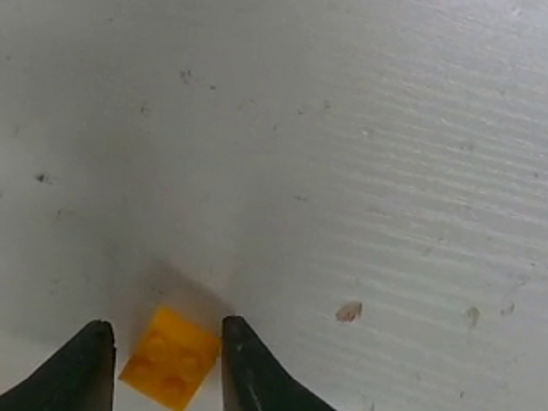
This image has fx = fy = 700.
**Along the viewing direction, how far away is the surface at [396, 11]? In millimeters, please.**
129

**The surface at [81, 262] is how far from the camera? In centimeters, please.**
14.7

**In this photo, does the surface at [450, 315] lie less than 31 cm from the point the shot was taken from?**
Yes

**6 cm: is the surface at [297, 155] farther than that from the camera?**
Yes

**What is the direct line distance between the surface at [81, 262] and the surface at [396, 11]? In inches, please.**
3.2

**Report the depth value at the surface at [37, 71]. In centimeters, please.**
13.6

